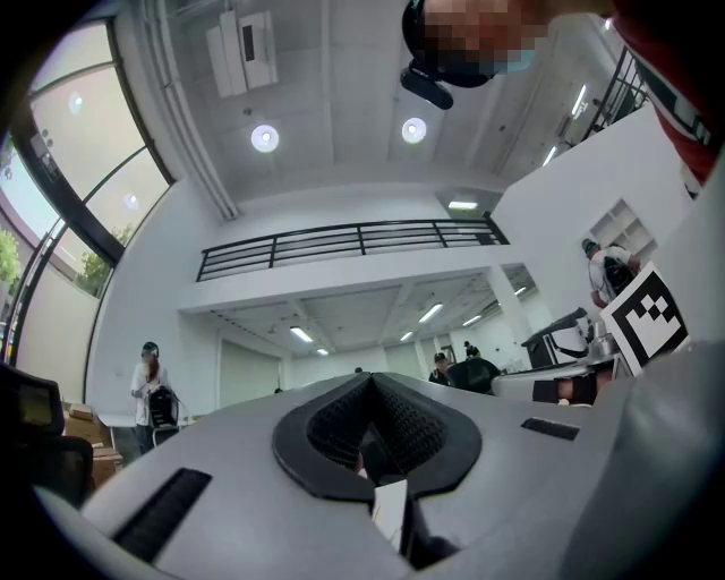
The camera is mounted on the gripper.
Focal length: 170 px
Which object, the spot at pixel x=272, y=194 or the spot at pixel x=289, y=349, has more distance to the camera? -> The spot at pixel x=289, y=349 is farther.
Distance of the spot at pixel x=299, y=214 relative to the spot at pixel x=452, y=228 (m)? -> 3.04 metres
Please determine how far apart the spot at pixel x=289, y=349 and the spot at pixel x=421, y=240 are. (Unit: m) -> Best guess: 5.57 metres.
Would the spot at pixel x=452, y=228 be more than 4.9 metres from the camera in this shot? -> No.
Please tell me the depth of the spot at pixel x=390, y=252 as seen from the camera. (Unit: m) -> Maybe 2.80 metres.
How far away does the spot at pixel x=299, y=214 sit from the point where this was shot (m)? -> Roughly 3.15 metres from the viewpoint.
